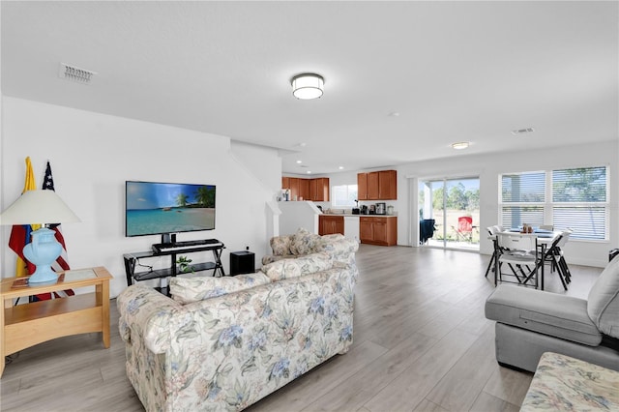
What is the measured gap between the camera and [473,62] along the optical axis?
238 centimetres

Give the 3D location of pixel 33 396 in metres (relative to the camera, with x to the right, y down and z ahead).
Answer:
(-1.81, 1.24, 1.86)

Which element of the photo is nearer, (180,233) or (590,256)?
(180,233)

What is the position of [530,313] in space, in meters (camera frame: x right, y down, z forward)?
(1.58, 0.77, 2.04)

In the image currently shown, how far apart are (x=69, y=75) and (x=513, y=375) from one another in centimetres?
441

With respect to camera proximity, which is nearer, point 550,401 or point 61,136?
point 550,401

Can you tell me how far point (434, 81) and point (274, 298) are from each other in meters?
2.48

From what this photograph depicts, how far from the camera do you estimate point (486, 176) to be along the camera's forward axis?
679 cm

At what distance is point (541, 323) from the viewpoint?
6.55 feet

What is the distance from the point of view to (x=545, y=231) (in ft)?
15.8

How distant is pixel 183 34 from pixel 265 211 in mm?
3699

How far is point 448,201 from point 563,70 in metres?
5.39

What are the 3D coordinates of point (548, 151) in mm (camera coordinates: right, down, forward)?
(5009, -1144, 5945)

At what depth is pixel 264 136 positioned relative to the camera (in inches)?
192

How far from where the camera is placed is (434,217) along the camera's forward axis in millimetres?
7887

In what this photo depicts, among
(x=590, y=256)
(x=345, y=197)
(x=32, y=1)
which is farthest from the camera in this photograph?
(x=345, y=197)

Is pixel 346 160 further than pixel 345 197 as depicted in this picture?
No

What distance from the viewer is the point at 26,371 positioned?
6.95 ft

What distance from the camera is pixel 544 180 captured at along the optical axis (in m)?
6.08

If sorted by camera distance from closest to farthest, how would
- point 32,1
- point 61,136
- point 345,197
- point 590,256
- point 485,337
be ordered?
point 32,1 → point 485,337 → point 61,136 → point 590,256 → point 345,197

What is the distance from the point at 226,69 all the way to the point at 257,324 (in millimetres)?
2113

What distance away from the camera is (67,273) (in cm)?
263

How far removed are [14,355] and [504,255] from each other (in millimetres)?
5803
